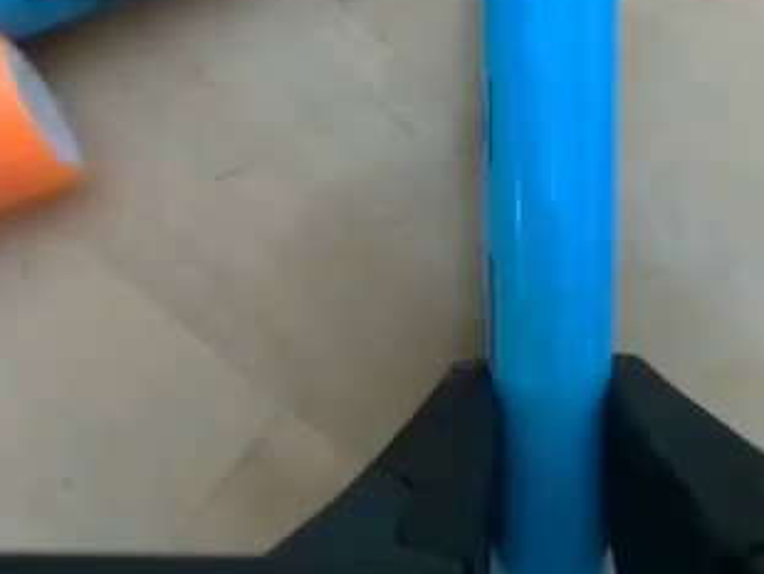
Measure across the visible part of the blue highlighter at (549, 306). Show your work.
Physical size ~ 1.3 cm
Opposite edges: (488, 306), (614, 306)
Apparent size = 614 - 488 = 126 px
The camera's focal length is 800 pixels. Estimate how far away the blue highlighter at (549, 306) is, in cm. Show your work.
Distance = focal length * physical size / apparent size = 800 * 1.3 / 126 = 8.3 cm
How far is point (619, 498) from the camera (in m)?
0.086
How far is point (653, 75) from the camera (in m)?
0.093
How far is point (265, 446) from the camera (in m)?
0.085
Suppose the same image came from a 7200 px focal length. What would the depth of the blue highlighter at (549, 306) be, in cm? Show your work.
Distance = focal length * physical size / apparent size = 7200 * 1.3 / 126 = 74.3 cm
